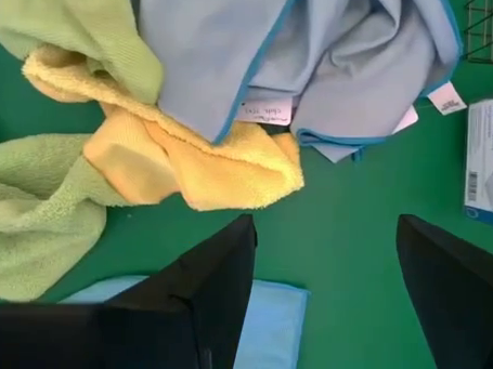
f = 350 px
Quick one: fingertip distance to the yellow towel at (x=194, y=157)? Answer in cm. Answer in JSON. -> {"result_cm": 20.0}
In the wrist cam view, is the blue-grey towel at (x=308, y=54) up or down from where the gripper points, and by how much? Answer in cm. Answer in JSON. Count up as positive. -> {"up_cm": 4.8}
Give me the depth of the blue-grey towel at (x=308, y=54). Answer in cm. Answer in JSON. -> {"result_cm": 28.1}
